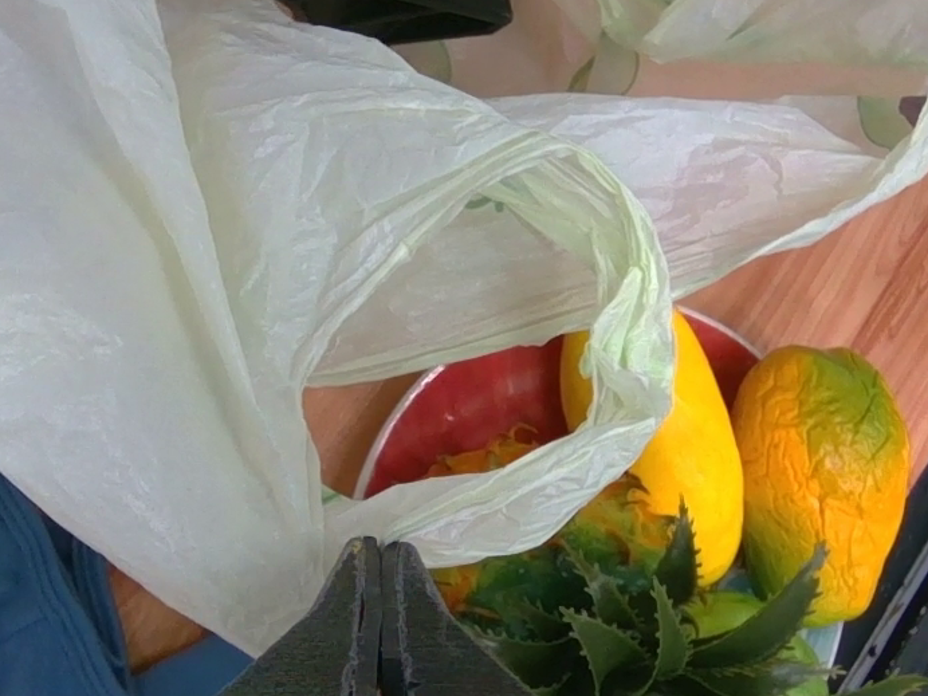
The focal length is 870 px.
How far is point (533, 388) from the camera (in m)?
0.344
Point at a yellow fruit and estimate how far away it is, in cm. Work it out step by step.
Position in the image: (824, 444)
Edges: (812, 349), (837, 619)
Size in pixels = √((837 - 812)² + (619 - 349)²) = 271 px
Real size ≈ 10.2 cm
Distance = focal length × real size / size in pixels = 870 × 10.2 / 271 = 32.7 cm
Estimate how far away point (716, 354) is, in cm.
35.5
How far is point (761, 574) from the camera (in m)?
0.340
